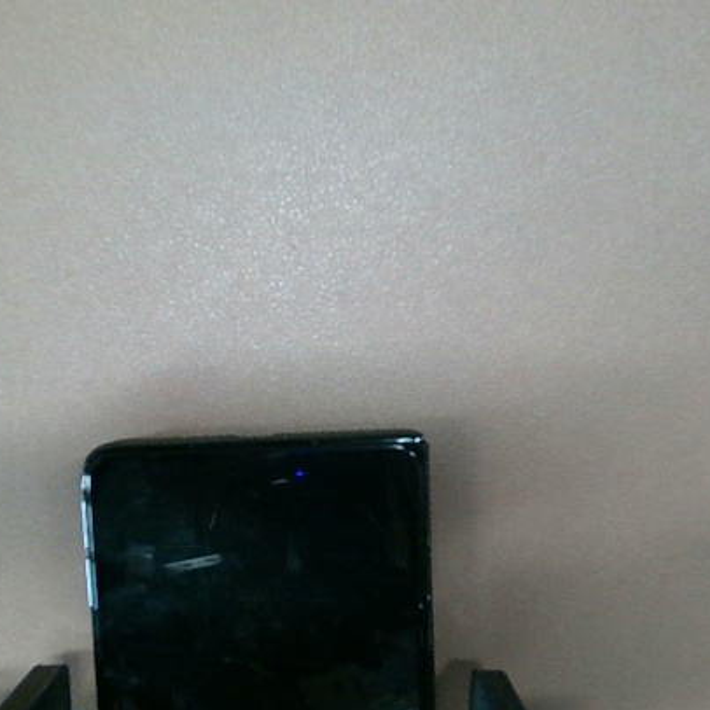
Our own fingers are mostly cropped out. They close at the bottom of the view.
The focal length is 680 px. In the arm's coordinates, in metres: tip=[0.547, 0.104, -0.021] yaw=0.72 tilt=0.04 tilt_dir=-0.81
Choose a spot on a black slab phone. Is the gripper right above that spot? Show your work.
Black slab phone: pixel (256, 632)
Where the gripper would land: (272, 683)
Error right in the picture ≈ -0.001 m
Error up in the picture ≈ 0.025 m
Picture right, in the arm's axes = (cos(yaw), sin(yaw)) = (cos(0.72), sin(0.72)) = (0.752, 0.659)
Picture up, in the arm's axes = (-sin(yaw), cos(yaw)) = (-0.659, 0.752)
Move = error right × picture right + error up × picture up = -0.001 × (0.752, 0.659) + 0.025 × (-0.659, 0.752) = (-0.017, 0.018) m
New position = tip + move = (0.547, 0.104) + (-0.017, 0.018) = (0.530, 0.122) m
Length of the move = √((-0.017)² + 0.018²) = 0.025 m
Lined up (within 0.02 m)? 0.025 ≥ 0.02, so no
